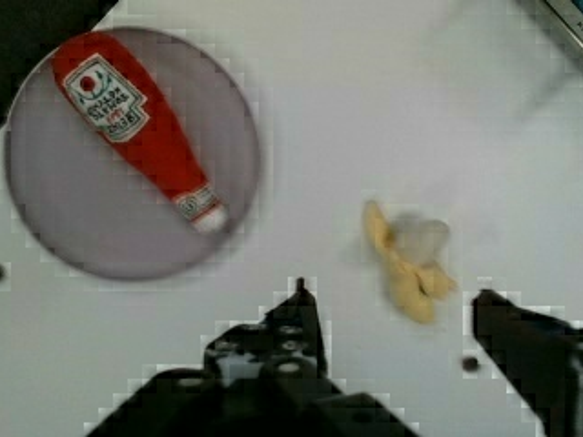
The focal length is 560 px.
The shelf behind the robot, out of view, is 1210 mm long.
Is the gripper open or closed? The gripper is open.
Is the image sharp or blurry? Blurry
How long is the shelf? 1210 mm
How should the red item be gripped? Gently, across its narrower part
How far are point x=39, y=210 and the spot at x=410, y=261 from each other? Best guess: 36.0cm.
